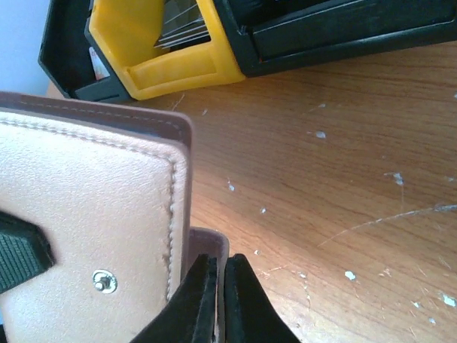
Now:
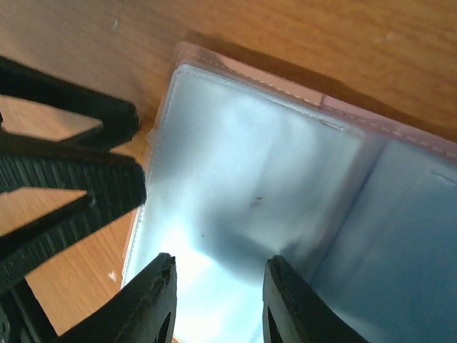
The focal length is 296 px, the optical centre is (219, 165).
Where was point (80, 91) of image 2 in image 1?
moved
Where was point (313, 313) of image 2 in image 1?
on the gripper
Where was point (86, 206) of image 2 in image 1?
moved
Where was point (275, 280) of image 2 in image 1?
on the gripper
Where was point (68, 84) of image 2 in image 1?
moved
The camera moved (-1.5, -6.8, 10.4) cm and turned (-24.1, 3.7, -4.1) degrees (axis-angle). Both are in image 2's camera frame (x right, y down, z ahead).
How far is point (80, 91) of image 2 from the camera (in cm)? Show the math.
Same point in image 1: it moved, so can't triangulate
Depth by eye ~ 11.5 cm
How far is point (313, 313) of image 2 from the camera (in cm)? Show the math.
Same point in image 1: it moves with the camera, so can't triangulate
Depth by eye ~ 5.8 cm
